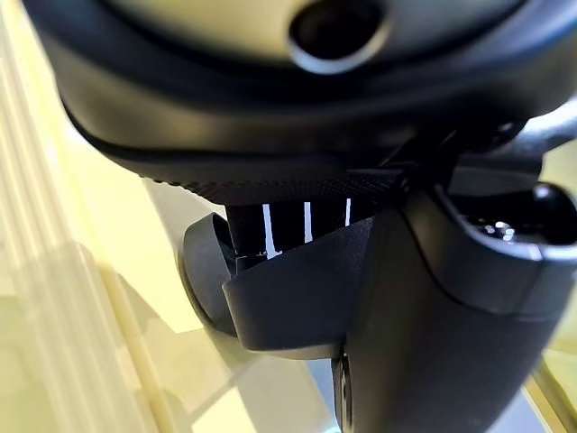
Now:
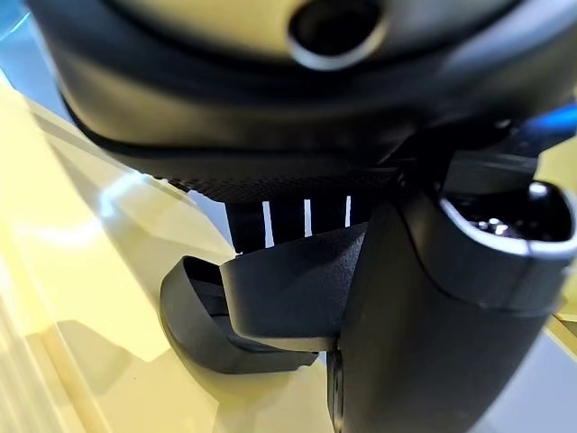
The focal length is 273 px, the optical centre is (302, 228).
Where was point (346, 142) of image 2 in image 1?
on the gripper
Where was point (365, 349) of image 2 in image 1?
on the gripper
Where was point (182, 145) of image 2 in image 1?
on the gripper
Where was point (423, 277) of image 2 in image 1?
on the gripper
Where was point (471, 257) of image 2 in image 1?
on the gripper
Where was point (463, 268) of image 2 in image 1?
on the gripper
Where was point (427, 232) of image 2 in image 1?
on the gripper
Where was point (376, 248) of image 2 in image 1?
on the gripper
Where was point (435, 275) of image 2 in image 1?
on the gripper
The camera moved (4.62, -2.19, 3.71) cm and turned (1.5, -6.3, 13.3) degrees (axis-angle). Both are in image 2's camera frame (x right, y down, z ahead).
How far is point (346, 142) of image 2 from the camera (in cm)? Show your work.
In image 1: it moves with the camera, so can't triangulate
Depth by eye ≈ 6.1 cm
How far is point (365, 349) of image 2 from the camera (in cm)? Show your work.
In image 1: it moves with the camera, so can't triangulate
Depth by eye ≈ 8.9 cm
